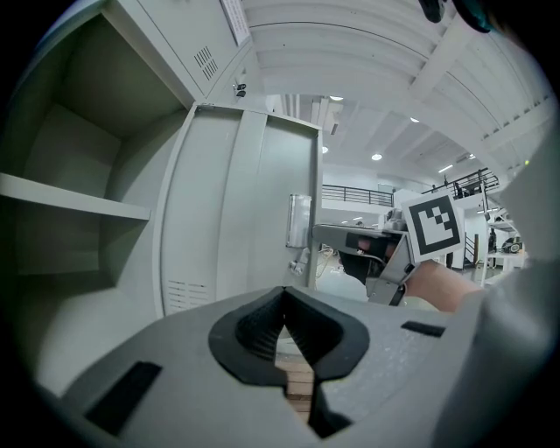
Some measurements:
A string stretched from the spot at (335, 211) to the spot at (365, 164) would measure 254.5 cm.
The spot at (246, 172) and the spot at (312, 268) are 19.1 cm apart.
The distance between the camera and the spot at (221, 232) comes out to 18.2 cm.
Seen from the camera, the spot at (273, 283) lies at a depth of 20.7 cm.
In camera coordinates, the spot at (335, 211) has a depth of 581.3 cm.
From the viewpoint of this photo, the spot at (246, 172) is 19.4 cm away.
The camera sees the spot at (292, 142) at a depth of 23.0 cm.
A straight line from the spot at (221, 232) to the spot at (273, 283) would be 11.7 cm long.
